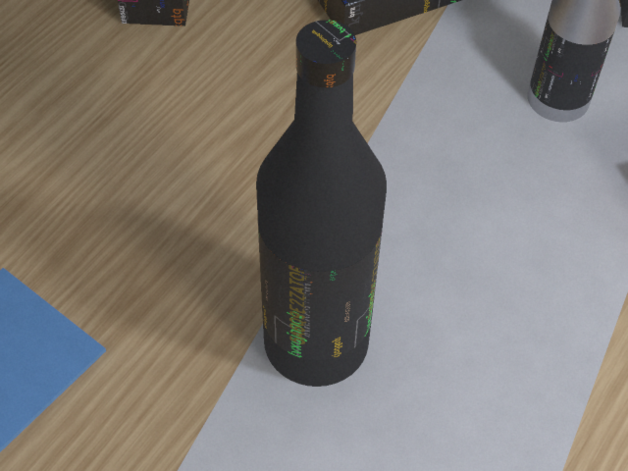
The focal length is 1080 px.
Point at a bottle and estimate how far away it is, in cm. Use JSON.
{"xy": [320, 220], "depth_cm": 59.7}
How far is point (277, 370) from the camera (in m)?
0.762
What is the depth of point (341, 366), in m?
0.740
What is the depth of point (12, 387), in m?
0.748
